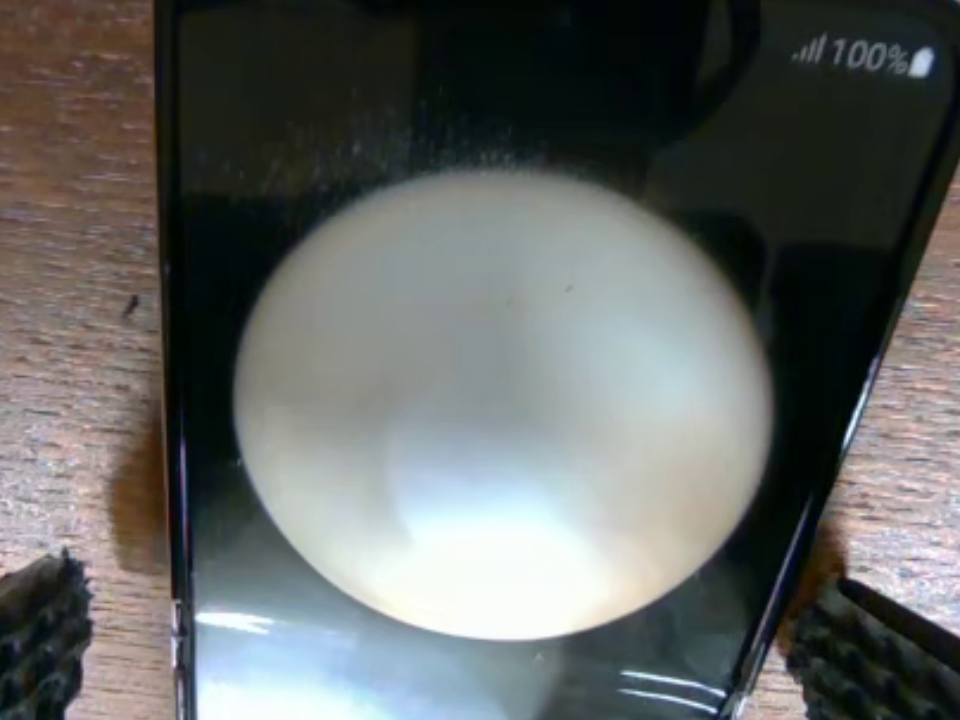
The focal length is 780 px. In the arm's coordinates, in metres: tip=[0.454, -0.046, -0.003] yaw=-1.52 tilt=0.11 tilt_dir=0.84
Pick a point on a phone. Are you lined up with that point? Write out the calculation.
Phone: pixel (395, 46)
Spot straight below the gripper: (450, 614)
Gap right in the image ≈ -0.005 m
Gap up in the image ≈ 0.065 m
Image right, in the arm's axes = (cos(yaw), sin(yaw)) = (cos(-1.52), sin(-1.52)) = (0.051, -0.999)
Image up, in the arm's axes = (-sin(yaw), cos(yaw)) = (0.999, 0.051)
Move = gap right * image right + gap up * image up = -0.005 * (0.051, -0.999) + 0.065 * (0.999, 0.051) = (0.065, 0.008) m
Target = tip + move = (0.454, -0.046) + (0.065, 0.008) = (0.519, -0.038) m
Distance to move = sqrt(0.065^2 + 0.008^2) = 0.065 m
Lined up (within 0.02 m)? 0.065 >= 0.02, so no
